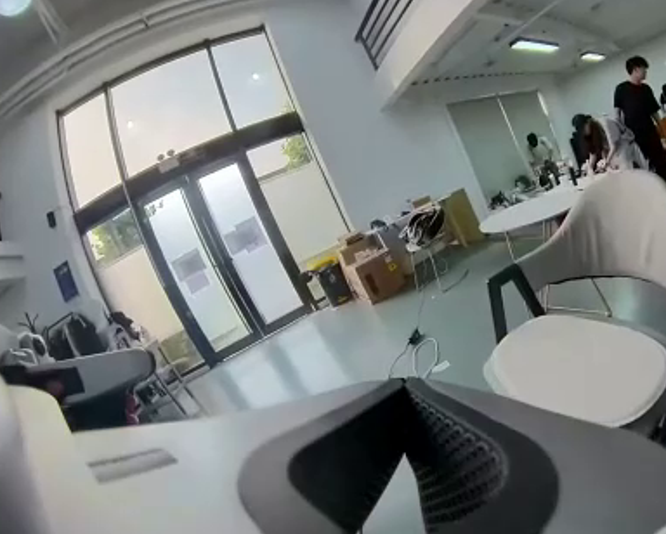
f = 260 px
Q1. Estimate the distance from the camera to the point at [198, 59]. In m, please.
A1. 3.37 metres

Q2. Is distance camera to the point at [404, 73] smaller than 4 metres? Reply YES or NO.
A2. YES

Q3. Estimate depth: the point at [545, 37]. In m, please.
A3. 2.22 metres

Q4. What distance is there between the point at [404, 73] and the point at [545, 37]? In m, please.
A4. 2.49 metres

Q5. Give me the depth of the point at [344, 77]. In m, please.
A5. 3.43 metres

